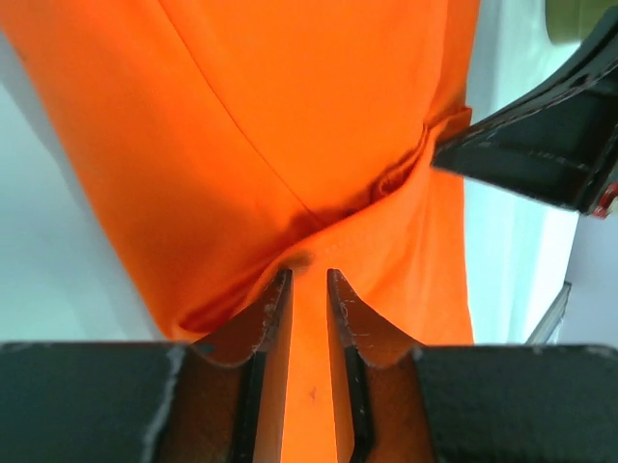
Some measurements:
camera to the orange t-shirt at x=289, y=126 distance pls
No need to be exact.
~16cm
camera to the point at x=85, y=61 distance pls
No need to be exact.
~10cm
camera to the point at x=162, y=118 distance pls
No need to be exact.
~12cm
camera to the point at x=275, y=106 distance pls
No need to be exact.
~15cm
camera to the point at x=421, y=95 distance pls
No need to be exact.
~21cm
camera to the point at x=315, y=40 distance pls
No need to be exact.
~15cm
